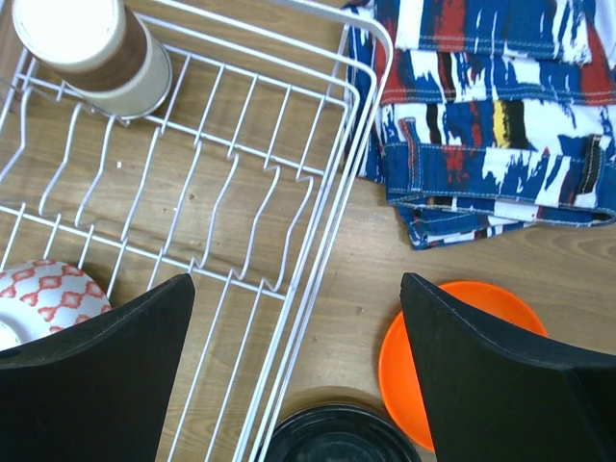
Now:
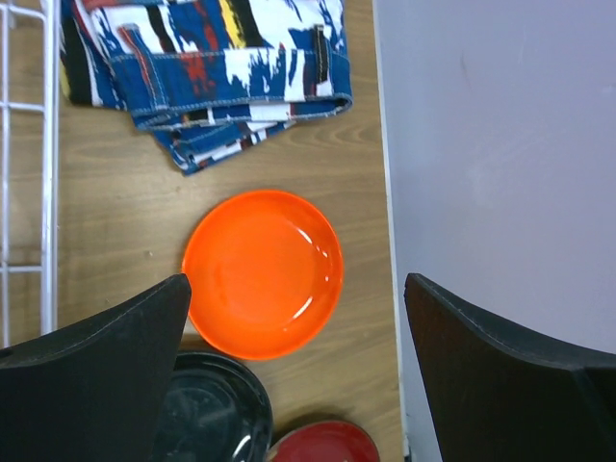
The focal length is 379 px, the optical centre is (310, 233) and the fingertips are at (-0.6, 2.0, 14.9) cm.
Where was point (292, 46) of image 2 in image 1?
[558, 152]
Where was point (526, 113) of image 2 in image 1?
out of view
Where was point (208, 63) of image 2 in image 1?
[467, 156]
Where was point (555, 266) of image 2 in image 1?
out of view
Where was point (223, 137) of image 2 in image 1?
[461, 224]
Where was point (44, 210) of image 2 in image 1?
[301, 251]
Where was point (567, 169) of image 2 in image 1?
out of view
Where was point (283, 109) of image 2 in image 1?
[530, 210]
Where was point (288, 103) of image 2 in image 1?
[537, 206]
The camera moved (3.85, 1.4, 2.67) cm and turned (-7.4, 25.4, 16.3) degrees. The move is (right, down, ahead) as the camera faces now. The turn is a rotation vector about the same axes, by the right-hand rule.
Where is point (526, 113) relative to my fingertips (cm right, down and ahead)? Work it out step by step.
Match in image 1: out of view, so can't triangulate
Depth ≈ 30.6 cm
Right of the camera ≈ 17.6 cm
Down from the camera ≈ -9.8 cm
Offset = (right, down, depth) - fingertips = (17.6, -9.8, 30.6) - (-0.6, 2.0, 14.9) = (18.2, -11.8, 15.7) cm
Is that point where the fingertips would close? no
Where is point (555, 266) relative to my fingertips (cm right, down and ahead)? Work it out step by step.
Match in image 1: out of view, so can't triangulate
Depth ≈ 30.1 cm
Right of the camera ≈ 19.7 cm
Down from the camera ≈ 2.7 cm
Offset = (right, down, depth) - fingertips = (19.7, 2.7, 30.1) - (-0.6, 2.0, 14.9) = (20.3, 0.7, 15.2) cm
Is that point where the fingertips would close? no
